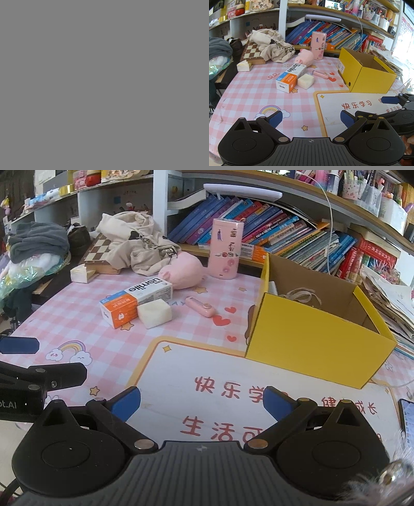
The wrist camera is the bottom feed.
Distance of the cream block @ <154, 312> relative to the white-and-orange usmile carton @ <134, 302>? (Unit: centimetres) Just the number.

4.4

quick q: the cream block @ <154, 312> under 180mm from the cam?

no

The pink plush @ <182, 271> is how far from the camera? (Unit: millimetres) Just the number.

402

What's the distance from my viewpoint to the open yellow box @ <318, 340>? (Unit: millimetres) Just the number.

230

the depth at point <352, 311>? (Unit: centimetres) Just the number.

33.5

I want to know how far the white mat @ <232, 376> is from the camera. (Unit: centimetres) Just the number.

27.1

